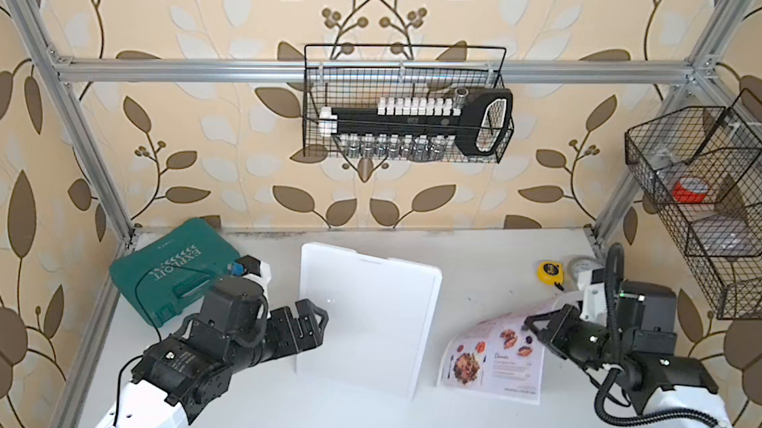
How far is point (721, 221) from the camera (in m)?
0.793
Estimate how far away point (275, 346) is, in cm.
66.0
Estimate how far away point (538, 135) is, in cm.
105.3
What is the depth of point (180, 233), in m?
1.178
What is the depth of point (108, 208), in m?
1.190
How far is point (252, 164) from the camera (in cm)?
111.8
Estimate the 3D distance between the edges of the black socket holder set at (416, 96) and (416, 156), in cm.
10.4
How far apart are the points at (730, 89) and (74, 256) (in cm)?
128.7
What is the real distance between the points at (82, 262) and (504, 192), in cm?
97.3
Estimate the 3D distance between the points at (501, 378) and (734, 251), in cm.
39.5
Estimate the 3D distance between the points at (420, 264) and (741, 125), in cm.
56.4
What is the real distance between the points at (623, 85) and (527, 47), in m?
0.224
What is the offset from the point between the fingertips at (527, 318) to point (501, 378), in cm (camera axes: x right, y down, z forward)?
-4.0, 10.0, 0.6
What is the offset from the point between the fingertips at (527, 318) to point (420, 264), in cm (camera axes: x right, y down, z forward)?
-18.4, -8.6, -4.6
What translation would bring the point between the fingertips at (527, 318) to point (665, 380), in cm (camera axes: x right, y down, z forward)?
4.7, 4.8, -26.9
